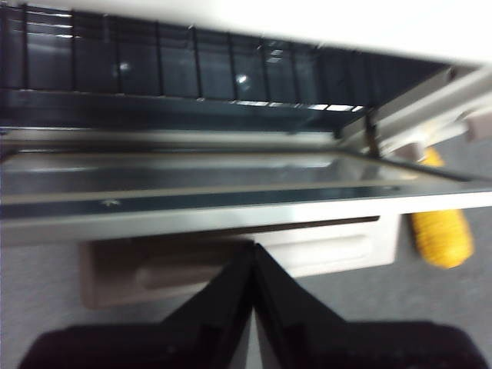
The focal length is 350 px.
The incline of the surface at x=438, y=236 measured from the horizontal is 54 deg.
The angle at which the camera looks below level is 67 deg.
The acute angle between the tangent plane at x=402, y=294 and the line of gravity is 90 deg.
